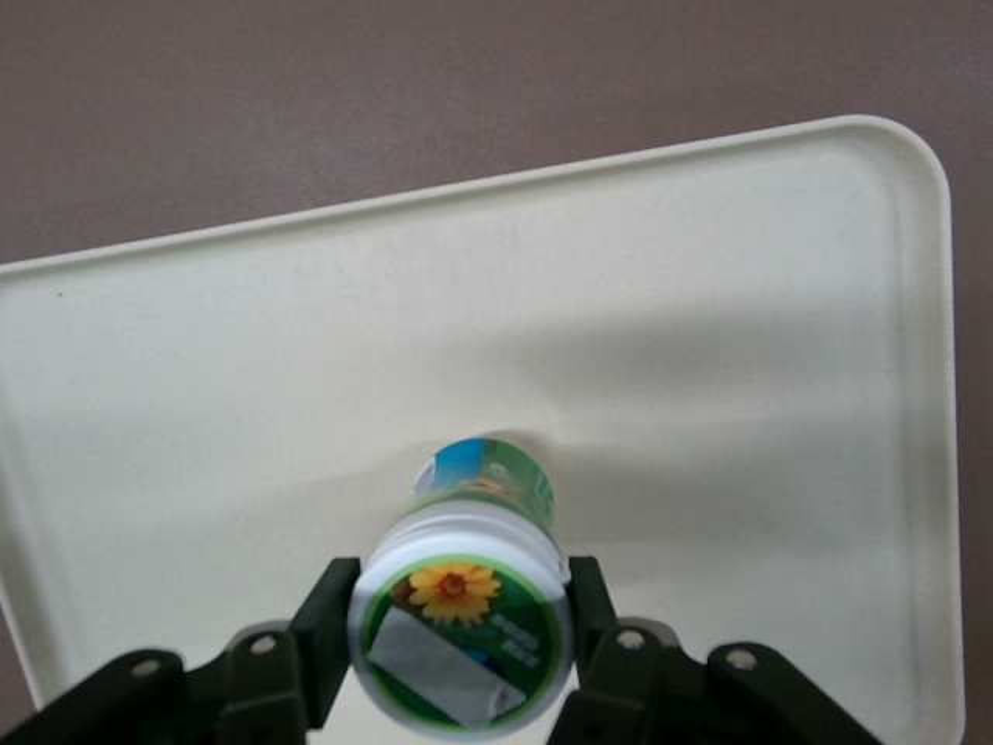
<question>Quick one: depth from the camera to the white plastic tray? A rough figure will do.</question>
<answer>23 cm</answer>
